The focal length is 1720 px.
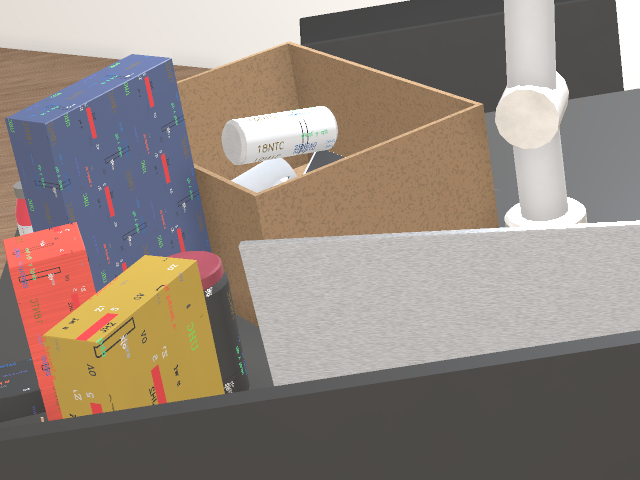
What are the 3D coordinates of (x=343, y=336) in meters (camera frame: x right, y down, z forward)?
(0.021, 0.087, 1.558)

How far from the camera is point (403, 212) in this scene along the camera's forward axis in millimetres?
1878

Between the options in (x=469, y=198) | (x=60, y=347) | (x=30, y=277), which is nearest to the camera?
(x=60, y=347)

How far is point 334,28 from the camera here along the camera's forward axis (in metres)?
3.708

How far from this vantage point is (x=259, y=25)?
16.688ft

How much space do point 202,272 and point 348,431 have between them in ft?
1.208

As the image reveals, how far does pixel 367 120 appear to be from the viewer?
2.111 meters

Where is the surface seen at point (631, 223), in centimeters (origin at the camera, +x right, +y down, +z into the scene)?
(25.9, -1.4, 143.5)

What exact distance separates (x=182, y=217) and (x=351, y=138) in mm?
369

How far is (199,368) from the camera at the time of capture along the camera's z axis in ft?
5.148

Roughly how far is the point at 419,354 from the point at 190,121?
704 millimetres

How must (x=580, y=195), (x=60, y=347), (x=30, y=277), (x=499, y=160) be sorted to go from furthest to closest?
1. (x=499, y=160)
2. (x=580, y=195)
3. (x=30, y=277)
4. (x=60, y=347)

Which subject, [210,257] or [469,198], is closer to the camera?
[210,257]

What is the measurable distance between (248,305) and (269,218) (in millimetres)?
135

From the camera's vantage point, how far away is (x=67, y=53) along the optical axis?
566.4 centimetres

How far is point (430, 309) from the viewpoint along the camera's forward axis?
4.994 ft

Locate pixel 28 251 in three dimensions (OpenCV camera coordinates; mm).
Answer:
(-276, 11, 1631)

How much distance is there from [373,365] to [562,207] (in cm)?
44.1

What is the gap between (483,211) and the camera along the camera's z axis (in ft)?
6.371

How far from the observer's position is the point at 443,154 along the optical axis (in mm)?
1887

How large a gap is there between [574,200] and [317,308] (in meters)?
0.514

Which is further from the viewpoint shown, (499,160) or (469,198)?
(499,160)

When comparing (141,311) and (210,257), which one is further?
(210,257)
